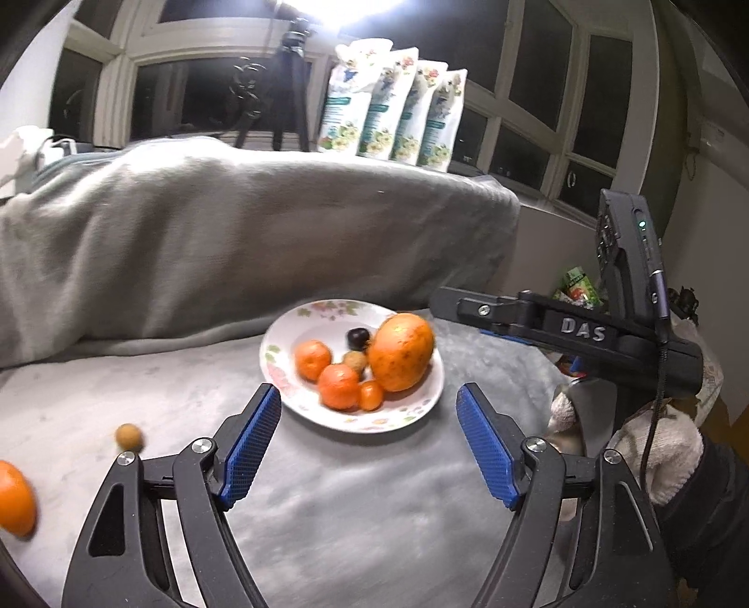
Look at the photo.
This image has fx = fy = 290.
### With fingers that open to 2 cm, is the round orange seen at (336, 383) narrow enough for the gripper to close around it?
no

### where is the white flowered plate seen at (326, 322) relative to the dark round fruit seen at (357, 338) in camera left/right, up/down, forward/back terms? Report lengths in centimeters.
3.6 cm to the left, then 1.7 cm up, then 1.8 cm forward

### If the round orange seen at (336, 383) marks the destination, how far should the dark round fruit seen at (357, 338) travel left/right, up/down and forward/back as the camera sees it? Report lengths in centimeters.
1.4 cm to the left, then 3.0 cm down, then 7.7 cm back

